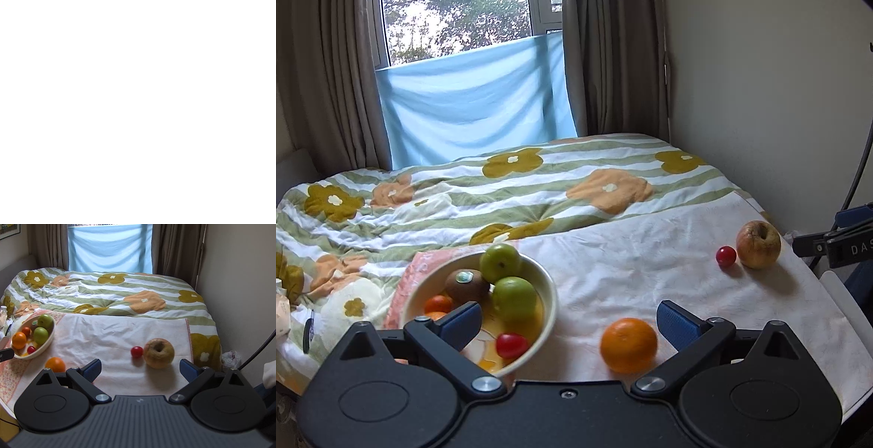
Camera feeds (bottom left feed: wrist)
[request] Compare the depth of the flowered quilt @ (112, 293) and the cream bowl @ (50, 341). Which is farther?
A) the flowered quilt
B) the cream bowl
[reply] A
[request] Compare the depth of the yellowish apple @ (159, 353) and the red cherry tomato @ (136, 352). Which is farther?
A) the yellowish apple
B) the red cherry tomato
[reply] B
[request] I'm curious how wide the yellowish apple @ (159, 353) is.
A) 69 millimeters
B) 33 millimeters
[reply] A
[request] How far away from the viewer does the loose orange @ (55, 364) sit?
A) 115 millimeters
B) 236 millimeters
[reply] B
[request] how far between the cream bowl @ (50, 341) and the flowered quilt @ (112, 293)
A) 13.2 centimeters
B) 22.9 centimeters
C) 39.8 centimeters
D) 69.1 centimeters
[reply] D
